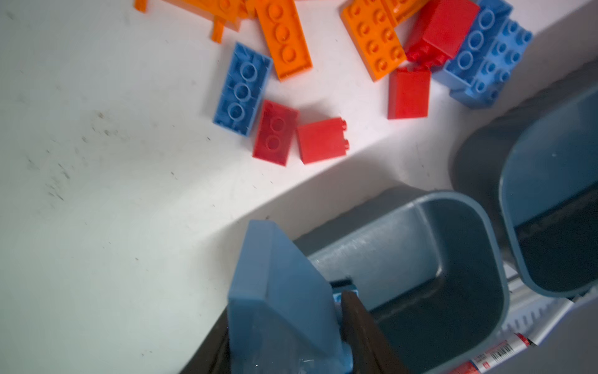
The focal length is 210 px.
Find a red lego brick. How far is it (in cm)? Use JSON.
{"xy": [279, 117], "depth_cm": 18.3}
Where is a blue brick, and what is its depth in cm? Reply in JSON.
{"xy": [250, 68], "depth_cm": 17.6}
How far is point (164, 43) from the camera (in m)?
0.184
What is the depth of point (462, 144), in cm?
21.8
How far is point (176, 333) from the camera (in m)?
0.250
